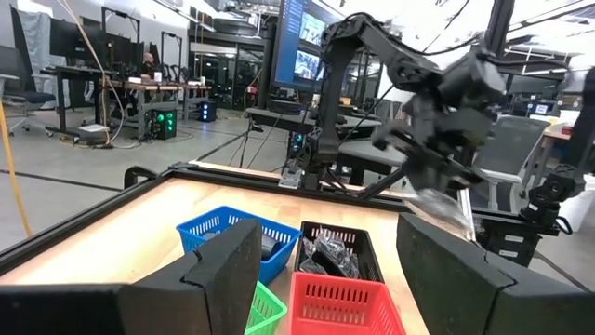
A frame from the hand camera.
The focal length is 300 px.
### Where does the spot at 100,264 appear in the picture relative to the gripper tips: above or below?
below

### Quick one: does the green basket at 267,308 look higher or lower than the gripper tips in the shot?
lower

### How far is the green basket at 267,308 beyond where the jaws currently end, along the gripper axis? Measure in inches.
5.8 in

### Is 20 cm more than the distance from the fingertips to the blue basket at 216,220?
no

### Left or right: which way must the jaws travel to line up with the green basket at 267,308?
left

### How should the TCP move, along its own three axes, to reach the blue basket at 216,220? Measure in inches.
left: 6.0 in, down: 7.7 in and forward: 13.7 in

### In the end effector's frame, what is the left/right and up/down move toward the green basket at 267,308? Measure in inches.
left: 1.8 in and down: 7.3 in

